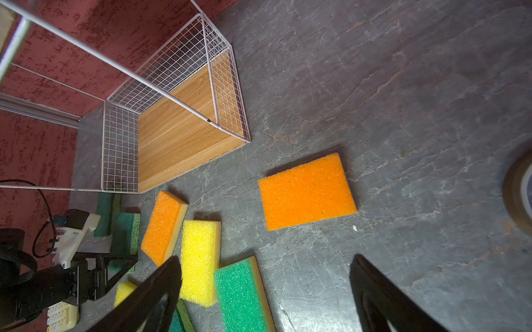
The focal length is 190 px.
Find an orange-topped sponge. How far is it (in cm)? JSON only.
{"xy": [305, 195], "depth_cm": 23.8}
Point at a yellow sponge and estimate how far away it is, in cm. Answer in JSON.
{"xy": [202, 233], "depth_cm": 30.3}
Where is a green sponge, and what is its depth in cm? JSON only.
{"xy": [246, 314], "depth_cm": 25.0}
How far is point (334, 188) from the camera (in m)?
0.22
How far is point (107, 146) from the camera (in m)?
0.55
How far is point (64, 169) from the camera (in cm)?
67.4
